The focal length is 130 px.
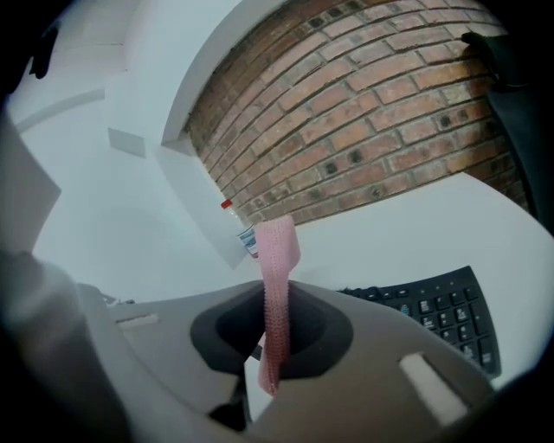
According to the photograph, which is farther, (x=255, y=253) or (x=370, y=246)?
(x=255, y=253)

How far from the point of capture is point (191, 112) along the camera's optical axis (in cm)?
46.4

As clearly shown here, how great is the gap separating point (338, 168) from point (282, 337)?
402 millimetres

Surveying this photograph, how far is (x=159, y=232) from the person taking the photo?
0.443 m

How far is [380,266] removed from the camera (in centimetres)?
18.0

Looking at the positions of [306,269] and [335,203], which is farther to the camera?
[335,203]

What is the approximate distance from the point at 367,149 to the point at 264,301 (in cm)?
40.7

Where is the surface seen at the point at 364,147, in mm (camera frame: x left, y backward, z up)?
(-236, -287, 192)

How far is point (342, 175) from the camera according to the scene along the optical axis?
35.4 centimetres

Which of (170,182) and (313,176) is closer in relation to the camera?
(313,176)

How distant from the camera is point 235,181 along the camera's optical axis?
56.1cm

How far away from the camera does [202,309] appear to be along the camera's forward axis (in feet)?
0.165

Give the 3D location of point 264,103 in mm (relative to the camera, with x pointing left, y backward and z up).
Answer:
(40, -338, 371)

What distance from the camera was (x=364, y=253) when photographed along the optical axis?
0.225 meters

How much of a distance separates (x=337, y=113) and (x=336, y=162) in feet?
0.444

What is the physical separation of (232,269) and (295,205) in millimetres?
438

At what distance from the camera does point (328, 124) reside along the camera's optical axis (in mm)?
300

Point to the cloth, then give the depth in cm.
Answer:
(276, 294), 8.1 cm
